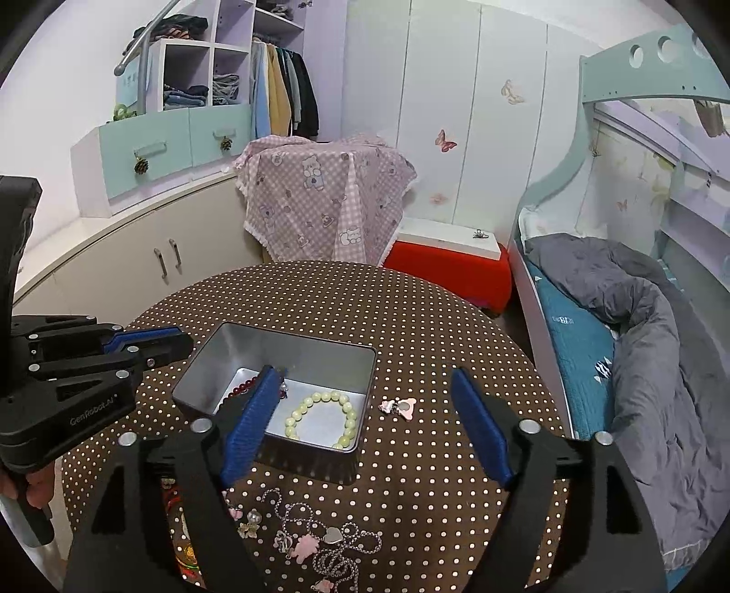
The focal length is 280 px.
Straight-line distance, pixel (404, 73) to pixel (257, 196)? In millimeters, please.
1061 millimeters
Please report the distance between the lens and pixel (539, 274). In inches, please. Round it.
42 inches
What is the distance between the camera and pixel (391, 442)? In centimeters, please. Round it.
22 centimeters
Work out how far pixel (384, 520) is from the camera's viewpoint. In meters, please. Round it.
0.16 meters
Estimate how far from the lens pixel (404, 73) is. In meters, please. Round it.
1.18 meters
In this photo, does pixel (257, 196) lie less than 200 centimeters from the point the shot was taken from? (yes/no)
yes
